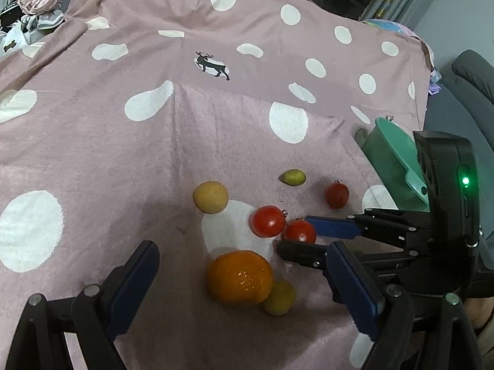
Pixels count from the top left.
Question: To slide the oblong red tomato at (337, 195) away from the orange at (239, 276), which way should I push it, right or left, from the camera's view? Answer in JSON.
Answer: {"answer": "right"}

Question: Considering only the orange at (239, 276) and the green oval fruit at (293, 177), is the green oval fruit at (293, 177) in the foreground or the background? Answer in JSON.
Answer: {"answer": "the background"}

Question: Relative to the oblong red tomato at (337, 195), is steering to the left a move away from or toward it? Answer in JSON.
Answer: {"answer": "away from"}

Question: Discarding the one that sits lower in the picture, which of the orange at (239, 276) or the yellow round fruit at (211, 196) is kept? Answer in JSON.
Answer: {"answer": "the yellow round fruit"}

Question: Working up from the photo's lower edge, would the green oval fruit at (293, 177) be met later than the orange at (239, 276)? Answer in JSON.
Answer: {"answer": "yes"}

